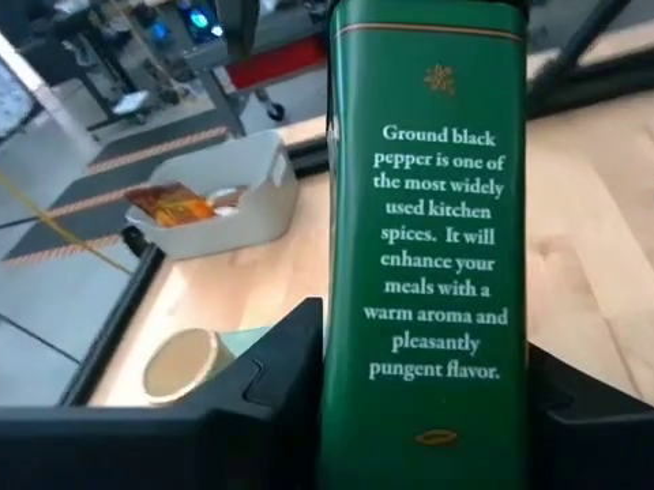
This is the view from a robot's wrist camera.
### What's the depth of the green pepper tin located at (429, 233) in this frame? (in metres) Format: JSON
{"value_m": 0.06}

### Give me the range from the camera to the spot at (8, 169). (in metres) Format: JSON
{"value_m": 4.32}

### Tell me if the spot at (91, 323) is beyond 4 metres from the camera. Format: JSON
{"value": false}

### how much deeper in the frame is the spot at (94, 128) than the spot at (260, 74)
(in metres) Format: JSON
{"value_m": 2.00}

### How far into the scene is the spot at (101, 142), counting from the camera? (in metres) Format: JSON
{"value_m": 3.98}

